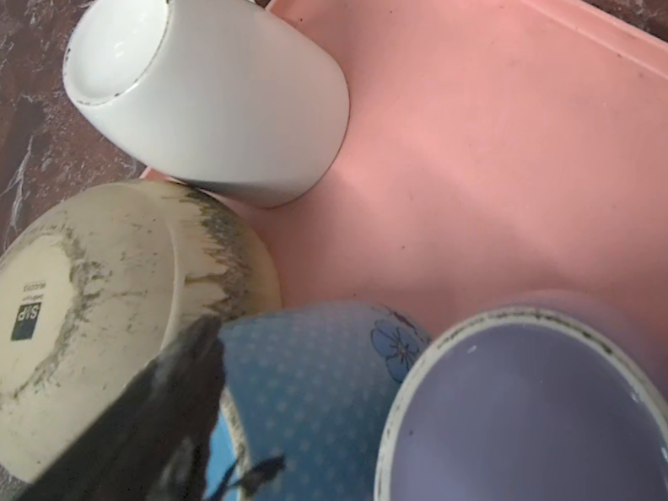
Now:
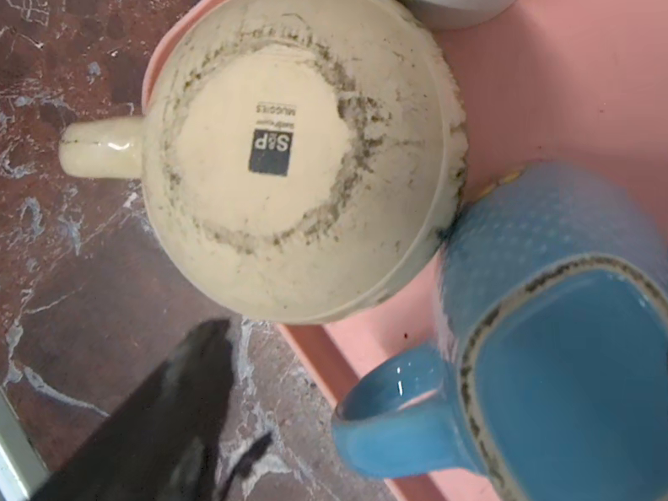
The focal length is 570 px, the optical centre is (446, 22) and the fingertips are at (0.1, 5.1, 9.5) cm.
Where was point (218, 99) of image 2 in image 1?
[2, 288]
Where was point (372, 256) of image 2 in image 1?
[95, 399]
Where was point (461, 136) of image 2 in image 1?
[210, 285]
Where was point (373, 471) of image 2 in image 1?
out of view
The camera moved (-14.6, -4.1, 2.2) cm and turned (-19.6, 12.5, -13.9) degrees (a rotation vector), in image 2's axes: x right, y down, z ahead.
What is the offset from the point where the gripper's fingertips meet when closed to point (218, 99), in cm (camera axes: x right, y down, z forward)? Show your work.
Same point in image 1: (2, 288)
Lens distortion: small
With the camera's turn undone = (2, 288) rotated by (19.6, -12.5, 13.9) degrees = (-235, -32)
Shift in x = -235 - 218 = -453 px
Pixels from centre = -235 - 446 = -681 px
Depth = (focal length × move right - pixels from centre × move ahead) / shift = (570 × (-14.6) - (-681) × 2.2) / (-453) = (-8322 - (-1498.2)) / (-453) = -6823.8 / (-453) = 15.1 cm
Right of the camera = (x - centre x) × depth / focal length = (218 - 446) × 15.1 / 570 = -6.0 cm
Down from the camera = (y - centre y) × depth / focal length = (99 - 22) × 15.1 / 570 = 2.0 cm
From the fingertips = (right, down, depth) - fingertips = (-6.0, 2.0, 15.1) - (0.1, 5.1, 9.5) = (-6.1, -3.1, 5.6) cm
Between the fingers? no
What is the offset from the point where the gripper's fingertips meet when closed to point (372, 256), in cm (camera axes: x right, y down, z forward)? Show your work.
Same point in image 1: (95, 399)
Lens distortion: small
With the camera's turn undone = (95, 399) rotated by (19.6, -12.5, 13.9) degrees = (-104, 97)
Shift in x = -104 - 372 = -476 px
Pixels from centre = -104 - 446 = -550 px
Depth = (focal length × move right - pixels from centre × move ahead) / shift = (570 × (-14.6) - (-550) × 2.2) / (-476) = (-8322 - (-1210)) / (-476) = -7112 / (-476) = 14.9 cm
Right of the camera ≈ -1.9 cm
Down from the camera ≈ 5.7 cm
From the fingertips = (right, down, depth) - fingertips = (-1.9, 5.7, 14.9) - (0.1, 5.1, 9.5) = (-2.0, 0.6, 5.4) cm
Between the fingers? no
